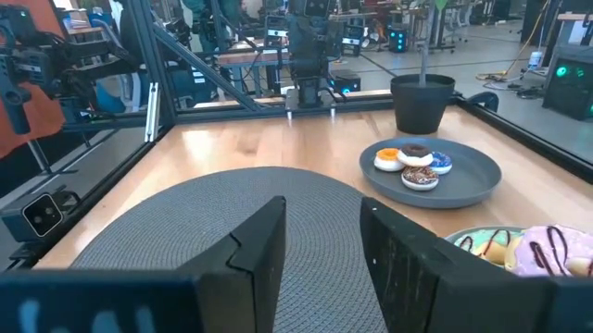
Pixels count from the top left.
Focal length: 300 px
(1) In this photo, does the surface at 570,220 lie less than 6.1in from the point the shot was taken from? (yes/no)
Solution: No
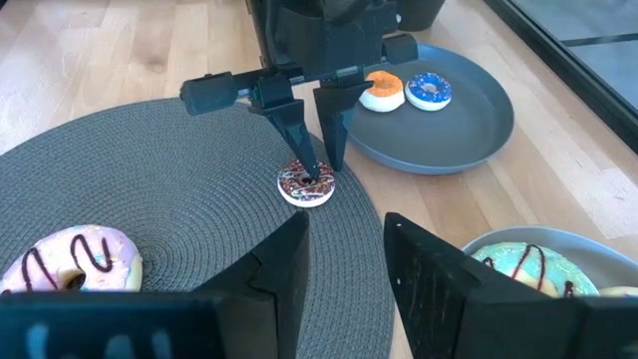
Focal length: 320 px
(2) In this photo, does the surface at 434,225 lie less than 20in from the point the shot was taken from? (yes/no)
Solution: Yes
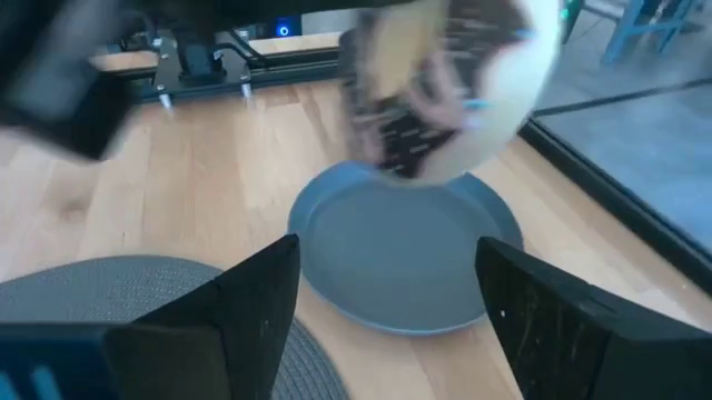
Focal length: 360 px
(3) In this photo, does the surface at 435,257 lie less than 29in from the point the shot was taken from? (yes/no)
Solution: Yes
